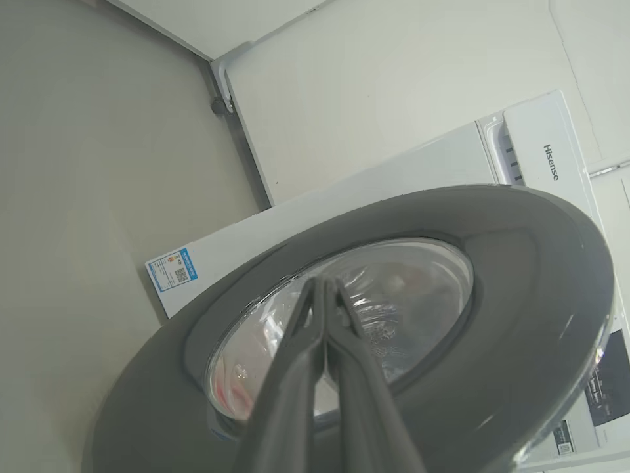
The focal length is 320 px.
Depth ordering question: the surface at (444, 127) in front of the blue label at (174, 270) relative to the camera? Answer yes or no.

no

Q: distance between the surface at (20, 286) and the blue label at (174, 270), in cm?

approximately 24 cm

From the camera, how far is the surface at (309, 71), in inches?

approximately 42 in

